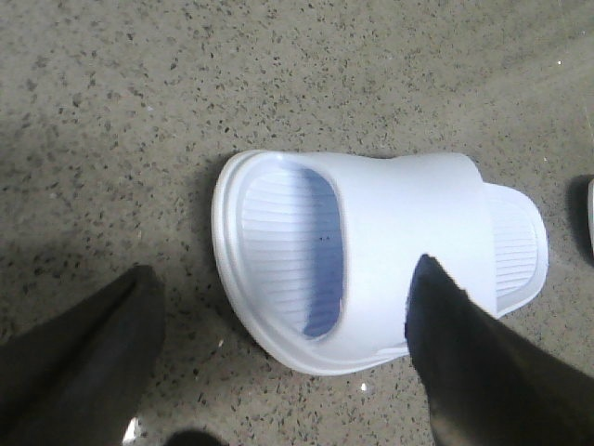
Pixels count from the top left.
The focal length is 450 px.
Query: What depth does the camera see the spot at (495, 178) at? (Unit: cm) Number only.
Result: 33.1
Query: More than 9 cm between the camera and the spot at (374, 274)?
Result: yes
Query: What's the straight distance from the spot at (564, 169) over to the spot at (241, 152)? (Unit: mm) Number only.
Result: 326
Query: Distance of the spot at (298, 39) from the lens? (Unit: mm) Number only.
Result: 250
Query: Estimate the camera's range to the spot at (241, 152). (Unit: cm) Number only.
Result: 19.3
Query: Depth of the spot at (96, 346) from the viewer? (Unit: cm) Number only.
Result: 7.6
